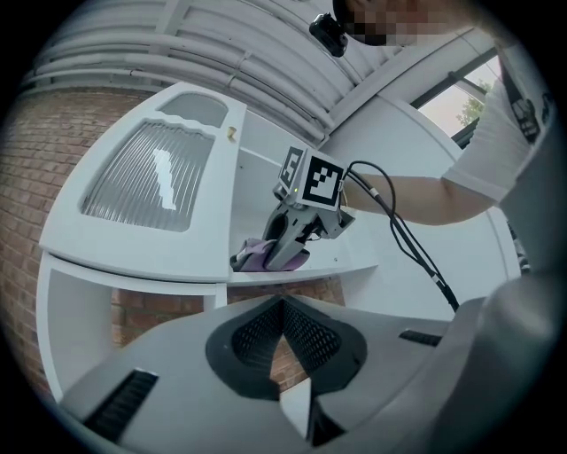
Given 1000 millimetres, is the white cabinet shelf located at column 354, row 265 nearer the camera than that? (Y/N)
Y
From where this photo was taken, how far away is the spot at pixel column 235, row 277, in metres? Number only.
0.189
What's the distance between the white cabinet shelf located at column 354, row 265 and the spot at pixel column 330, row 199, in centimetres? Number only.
36.8
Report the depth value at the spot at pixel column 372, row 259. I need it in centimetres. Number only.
60.3
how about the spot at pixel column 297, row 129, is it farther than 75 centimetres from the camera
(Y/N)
Y
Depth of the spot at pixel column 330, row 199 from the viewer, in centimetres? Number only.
16.1
